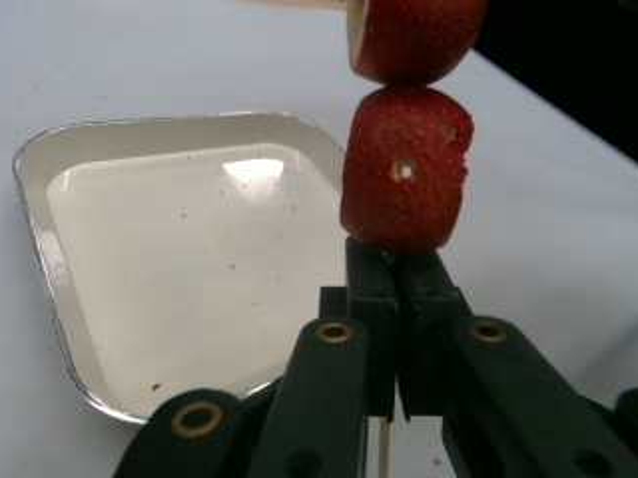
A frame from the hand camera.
<question>What's the distance to the lowest berry @ (405, 168) from the camera position? Spell it out.</question>
<answer>Eight centimetres.</answer>
<question>Need depth of the spot at (10, 273) from the camera. Spell it out.</question>
<answer>Sixteen centimetres.</answer>
<question>What is the depth value of the spot at (284, 291)? Spell it out.</question>
<answer>Eighteen centimetres.</answer>
<question>Along the viewing direction, how far away is the spot at (443, 459)? Spell it out.</question>
<answer>Fifteen centimetres.</answer>
<question>How much is the distance from the spot at (637, 303) to the lowest berry @ (405, 168)? Spell it out.</question>
<answer>Twenty-four centimetres.</answer>
<question>Can you tell how far the spot at (200, 60) is from the camera? Spell it out.</question>
<answer>Thirty-two centimetres.</answer>
